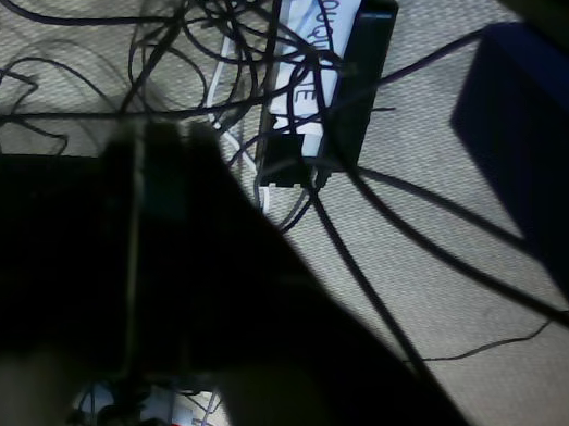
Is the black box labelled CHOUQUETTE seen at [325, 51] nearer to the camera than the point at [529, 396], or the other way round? the black box labelled CHOUQUETTE seen at [325, 51]
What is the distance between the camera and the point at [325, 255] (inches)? 35.6 inches
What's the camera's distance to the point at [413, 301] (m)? 0.979 meters
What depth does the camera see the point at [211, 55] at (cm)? 66.0 centimeters
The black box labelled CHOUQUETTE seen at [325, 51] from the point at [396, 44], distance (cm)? 11.8 centimeters
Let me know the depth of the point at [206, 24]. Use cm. 63.7 centimeters
